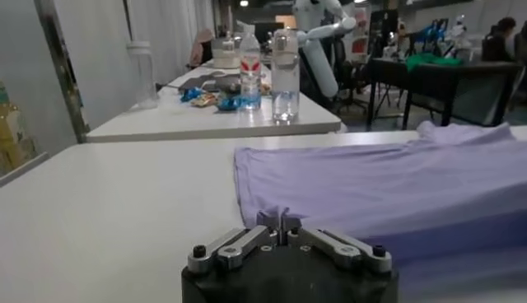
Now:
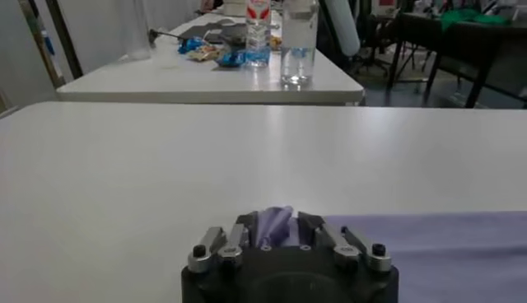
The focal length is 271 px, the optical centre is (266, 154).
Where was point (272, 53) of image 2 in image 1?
[262, 98]
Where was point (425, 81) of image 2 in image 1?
[401, 116]
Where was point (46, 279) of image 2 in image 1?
[126, 252]
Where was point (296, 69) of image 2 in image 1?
[285, 108]
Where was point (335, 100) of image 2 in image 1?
[319, 130]
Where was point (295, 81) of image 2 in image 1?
[284, 118]
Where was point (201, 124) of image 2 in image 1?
[213, 153]
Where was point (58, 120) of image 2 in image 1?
[95, 156]
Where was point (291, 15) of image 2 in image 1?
[278, 66]
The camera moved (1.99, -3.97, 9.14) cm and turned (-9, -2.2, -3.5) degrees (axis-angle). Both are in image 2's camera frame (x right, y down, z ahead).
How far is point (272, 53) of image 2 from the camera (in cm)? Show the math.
Match in image 1: (262, 98)
Lens distortion: small
With the camera's turn undone = (262, 98) rotated by (9, 2.2, 3.5) degrees = (277, 52)
Disparity in x = 277 - 272 = 5 px, too small to triangulate
Depth by eye ~ 77.6 cm
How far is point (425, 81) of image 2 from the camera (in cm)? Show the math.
Match in image 1: (401, 116)
Lens distortion: small
With the camera's turn undone = (401, 116) rotated by (9, 2.2, 3.5) degrees = (423, 79)
Disparity in x = 423 - 425 = -2 px, too small to triangulate
Depth by eye ~ 316.3 cm
